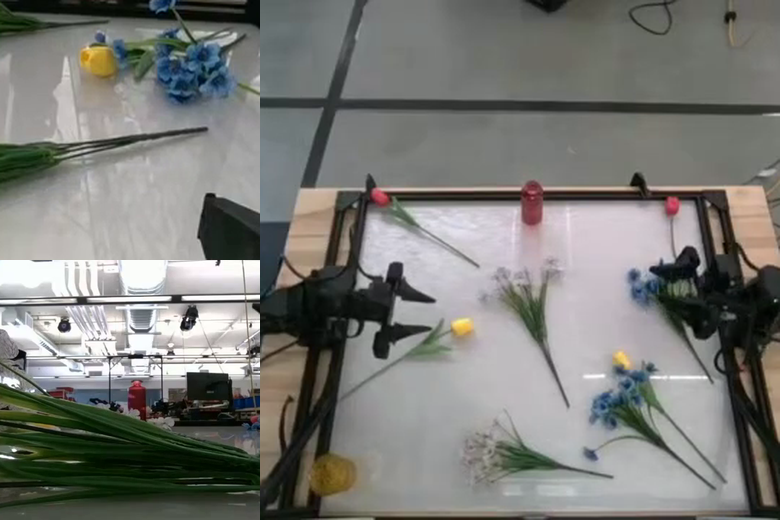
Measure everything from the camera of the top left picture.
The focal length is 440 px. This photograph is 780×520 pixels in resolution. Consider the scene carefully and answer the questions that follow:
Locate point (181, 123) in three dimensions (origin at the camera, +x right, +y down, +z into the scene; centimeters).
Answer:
(4.8, -0.6, 45.8)

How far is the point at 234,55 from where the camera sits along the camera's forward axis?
2.119 ft

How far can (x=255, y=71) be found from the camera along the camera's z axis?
0.60 metres

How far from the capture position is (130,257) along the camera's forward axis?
0.30m

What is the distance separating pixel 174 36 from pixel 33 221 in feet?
0.95

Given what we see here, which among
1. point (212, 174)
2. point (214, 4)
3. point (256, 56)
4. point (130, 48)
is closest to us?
point (212, 174)

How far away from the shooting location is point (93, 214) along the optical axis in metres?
0.32

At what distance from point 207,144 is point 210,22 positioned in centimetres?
38.9

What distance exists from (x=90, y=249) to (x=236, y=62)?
1.332 ft

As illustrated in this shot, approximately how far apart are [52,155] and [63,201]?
0.05 meters

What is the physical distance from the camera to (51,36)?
24.16 inches

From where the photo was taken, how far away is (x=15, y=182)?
33.8 cm

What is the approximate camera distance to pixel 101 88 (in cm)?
49.8

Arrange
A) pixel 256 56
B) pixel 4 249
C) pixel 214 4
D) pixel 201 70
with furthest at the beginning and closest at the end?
1. pixel 214 4
2. pixel 256 56
3. pixel 201 70
4. pixel 4 249

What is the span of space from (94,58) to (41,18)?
0.735 feet

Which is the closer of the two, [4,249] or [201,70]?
[4,249]

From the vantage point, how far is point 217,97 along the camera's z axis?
51.8cm

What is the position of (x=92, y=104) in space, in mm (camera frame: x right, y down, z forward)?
(-41, -26, 464)

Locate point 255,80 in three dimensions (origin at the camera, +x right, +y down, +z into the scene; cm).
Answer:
(15.0, -6.1, 58.3)

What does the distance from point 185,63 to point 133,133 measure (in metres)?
0.10

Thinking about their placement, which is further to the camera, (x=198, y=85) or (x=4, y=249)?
(x=198, y=85)

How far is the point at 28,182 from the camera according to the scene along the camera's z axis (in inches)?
13.41
